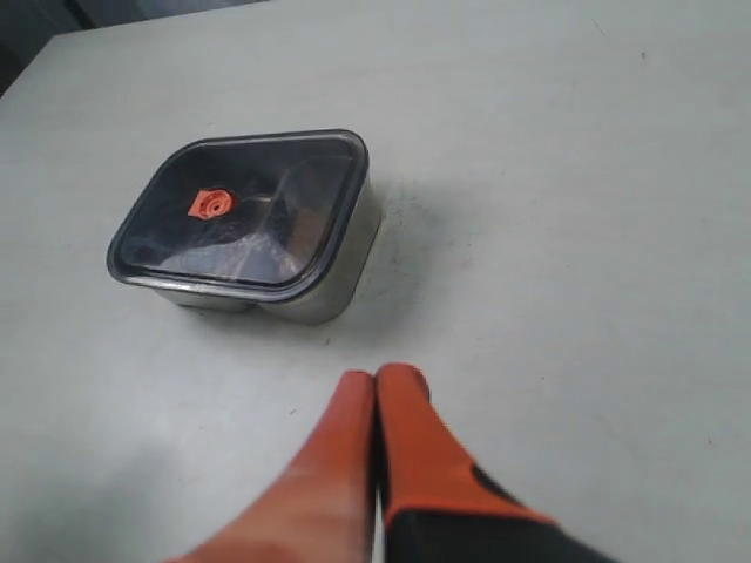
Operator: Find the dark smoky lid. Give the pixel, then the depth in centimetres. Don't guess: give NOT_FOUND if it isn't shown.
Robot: column 242, row 205, 47 centimeters
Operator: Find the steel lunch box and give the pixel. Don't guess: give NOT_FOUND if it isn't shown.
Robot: column 339, row 275
